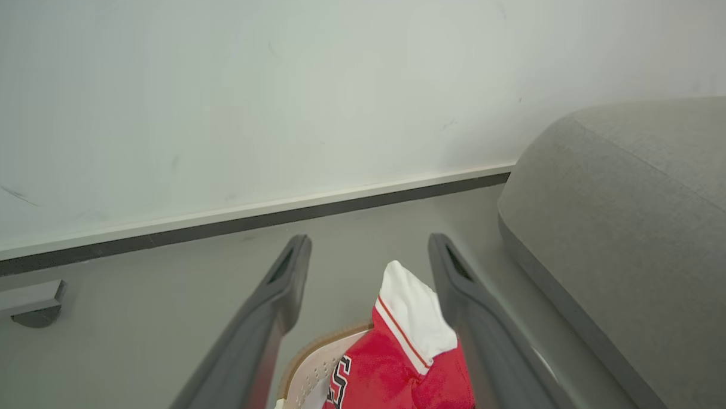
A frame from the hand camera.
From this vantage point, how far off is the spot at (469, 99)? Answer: 65.5 centimetres
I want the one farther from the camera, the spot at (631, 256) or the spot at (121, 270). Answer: the spot at (121, 270)
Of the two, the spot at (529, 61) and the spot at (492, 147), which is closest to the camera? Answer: the spot at (529, 61)
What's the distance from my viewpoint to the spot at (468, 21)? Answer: 54.7 centimetres
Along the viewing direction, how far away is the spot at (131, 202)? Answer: 54.9 centimetres
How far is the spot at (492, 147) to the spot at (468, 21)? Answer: 32.6 centimetres
